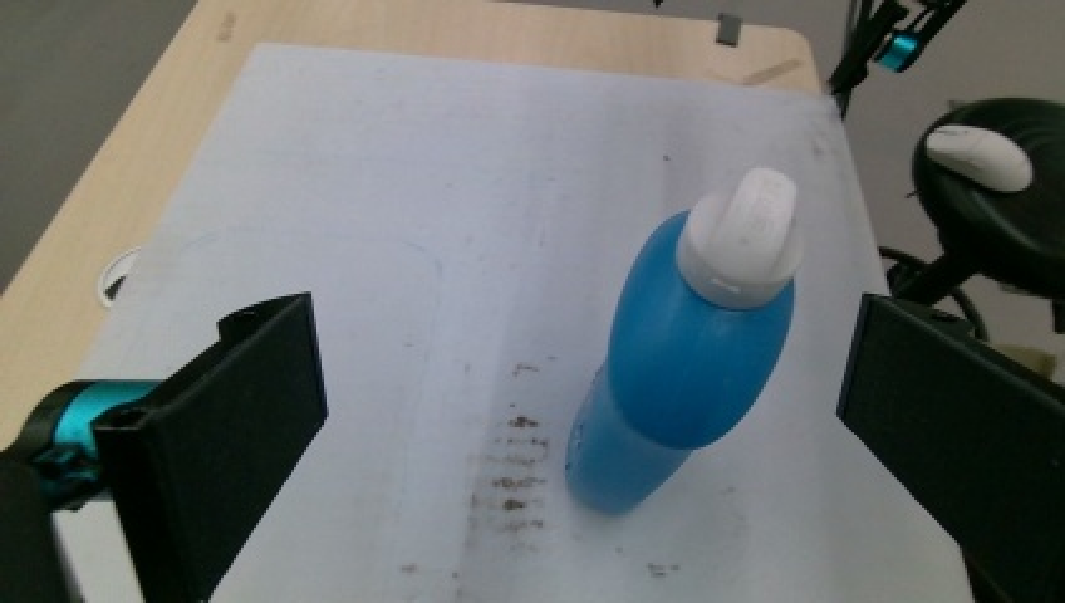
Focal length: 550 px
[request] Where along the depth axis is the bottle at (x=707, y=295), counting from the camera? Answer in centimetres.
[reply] about 14.9 centimetres
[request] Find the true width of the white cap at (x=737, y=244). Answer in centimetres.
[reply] about 3.0 centimetres
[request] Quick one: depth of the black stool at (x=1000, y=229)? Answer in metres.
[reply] about 0.610 metres
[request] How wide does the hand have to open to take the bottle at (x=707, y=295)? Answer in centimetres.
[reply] about 4.7 centimetres
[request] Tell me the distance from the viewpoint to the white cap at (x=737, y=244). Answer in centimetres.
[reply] about 14.0 centimetres
